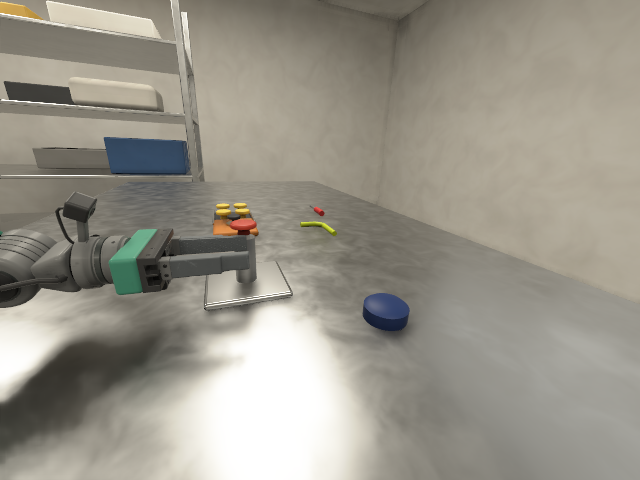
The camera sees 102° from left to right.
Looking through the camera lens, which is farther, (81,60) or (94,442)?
(81,60)

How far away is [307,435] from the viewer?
0.23m

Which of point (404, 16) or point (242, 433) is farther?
point (404, 16)

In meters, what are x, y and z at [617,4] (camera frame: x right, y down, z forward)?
(2.372, -1.878, 2.078)

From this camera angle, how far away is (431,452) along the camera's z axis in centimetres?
22.2

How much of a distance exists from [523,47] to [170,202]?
369.6cm

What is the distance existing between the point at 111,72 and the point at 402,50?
4.37 metres

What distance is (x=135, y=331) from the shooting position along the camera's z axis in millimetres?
348

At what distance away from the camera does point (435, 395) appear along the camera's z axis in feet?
0.90

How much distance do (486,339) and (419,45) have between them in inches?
198.65

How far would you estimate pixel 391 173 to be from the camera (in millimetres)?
4976

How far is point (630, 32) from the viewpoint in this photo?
2.03 meters

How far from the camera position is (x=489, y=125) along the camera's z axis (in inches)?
123.04

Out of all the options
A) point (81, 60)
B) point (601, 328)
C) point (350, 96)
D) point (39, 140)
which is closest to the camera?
point (601, 328)

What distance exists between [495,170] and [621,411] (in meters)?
3.50

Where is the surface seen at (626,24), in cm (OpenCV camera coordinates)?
(240.2, -168.9, 204.2)

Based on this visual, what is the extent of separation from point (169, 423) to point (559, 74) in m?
3.70

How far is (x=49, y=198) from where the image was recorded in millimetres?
3604

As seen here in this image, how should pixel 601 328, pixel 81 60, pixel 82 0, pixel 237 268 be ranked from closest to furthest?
pixel 237 268
pixel 601 328
pixel 81 60
pixel 82 0

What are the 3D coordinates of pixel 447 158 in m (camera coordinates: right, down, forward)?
(1.827, -1.168, 3.735)

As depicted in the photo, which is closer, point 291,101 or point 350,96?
point 291,101

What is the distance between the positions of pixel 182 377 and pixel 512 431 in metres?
0.33

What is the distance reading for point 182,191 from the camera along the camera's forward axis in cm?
136.5
